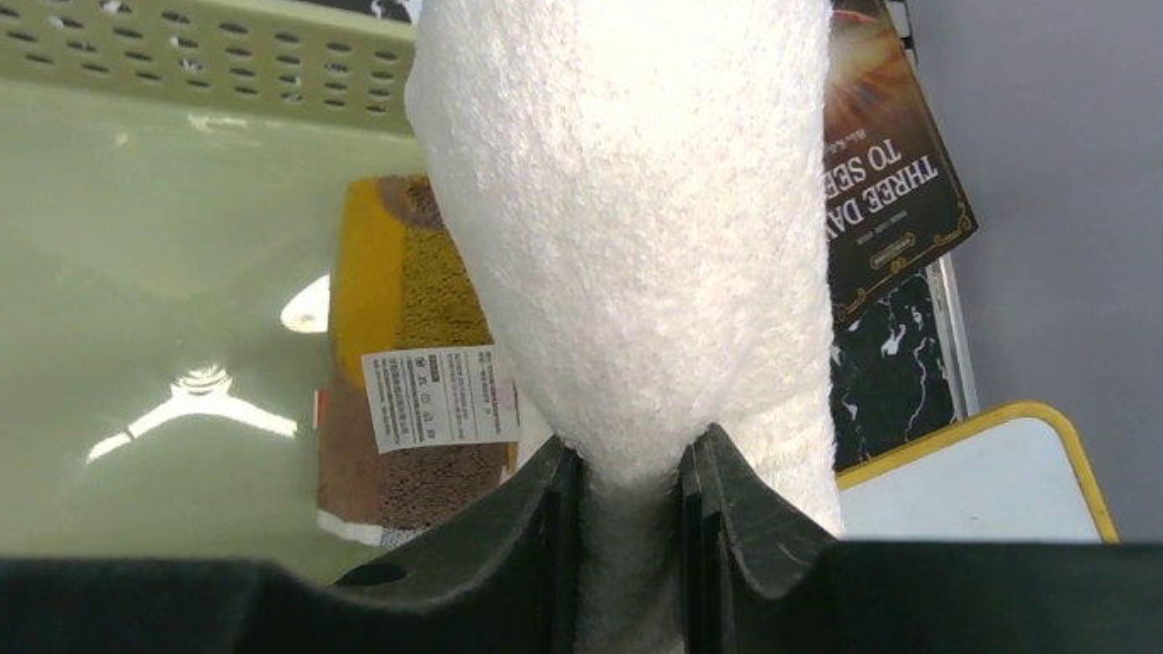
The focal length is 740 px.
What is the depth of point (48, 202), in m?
0.259
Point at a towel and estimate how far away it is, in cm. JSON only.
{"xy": [618, 80], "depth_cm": 10.3}
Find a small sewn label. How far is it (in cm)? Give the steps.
Position in the image: (438, 388)
Endpoints: (436, 349), (444, 443)
Size in pixels = √((444 - 436)² + (443 - 349)²) = 94 px
Actual size ≈ 2.9 cm
Depth = focal length · actual size / size in pixels = 740 · 2.9 / 94 = 22.8 cm
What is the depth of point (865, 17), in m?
0.417
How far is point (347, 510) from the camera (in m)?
0.255
